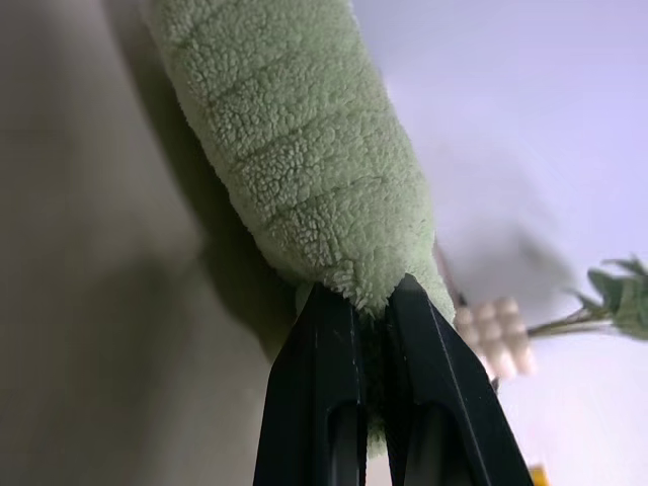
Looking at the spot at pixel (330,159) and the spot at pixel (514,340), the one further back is the spot at pixel (514,340).
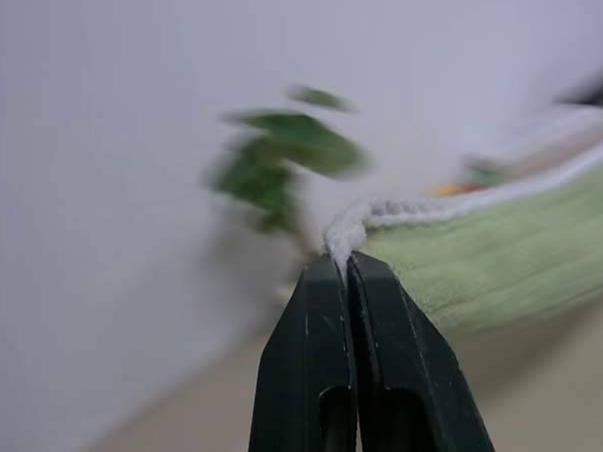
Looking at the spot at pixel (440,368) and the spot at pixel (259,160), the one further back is the spot at pixel (259,160).
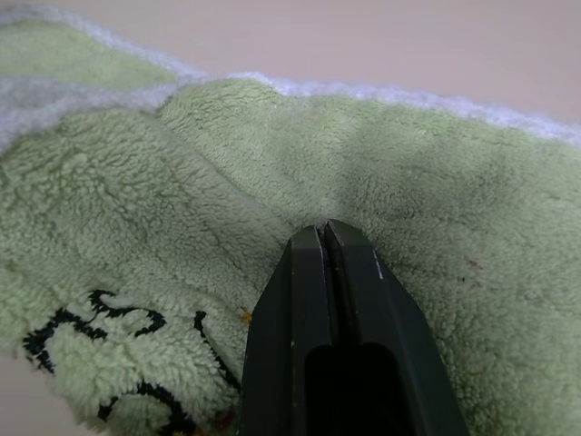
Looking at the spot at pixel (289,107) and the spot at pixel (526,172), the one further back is the spot at pixel (289,107).
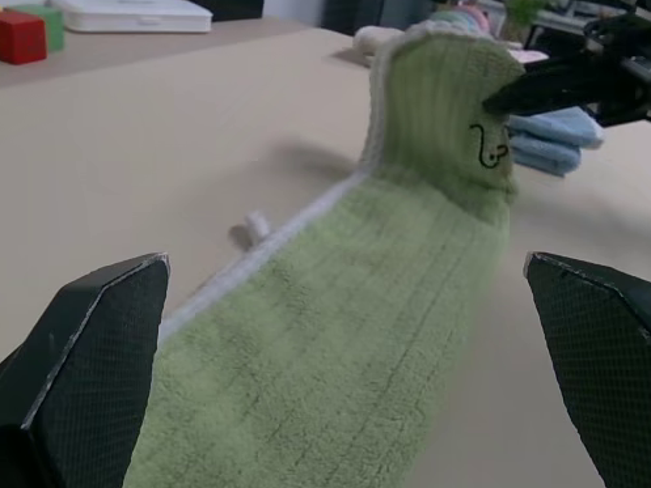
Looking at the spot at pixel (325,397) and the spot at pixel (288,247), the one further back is the spot at pixel (288,247).
